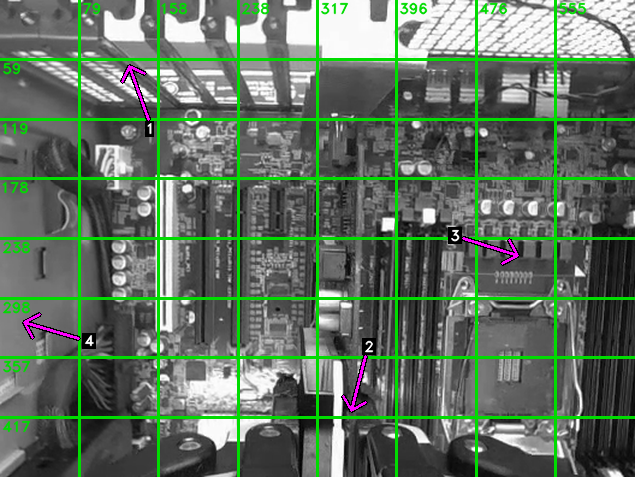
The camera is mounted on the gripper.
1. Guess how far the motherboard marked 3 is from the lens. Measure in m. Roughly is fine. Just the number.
0.27
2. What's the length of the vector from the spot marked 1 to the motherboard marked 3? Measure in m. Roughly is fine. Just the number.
0.22
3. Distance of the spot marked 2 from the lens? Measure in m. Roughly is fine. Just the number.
0.13
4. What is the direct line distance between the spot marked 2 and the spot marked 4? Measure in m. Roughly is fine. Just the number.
0.15
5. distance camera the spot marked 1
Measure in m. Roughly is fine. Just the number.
0.19
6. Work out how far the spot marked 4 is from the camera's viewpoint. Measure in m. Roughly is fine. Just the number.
0.19
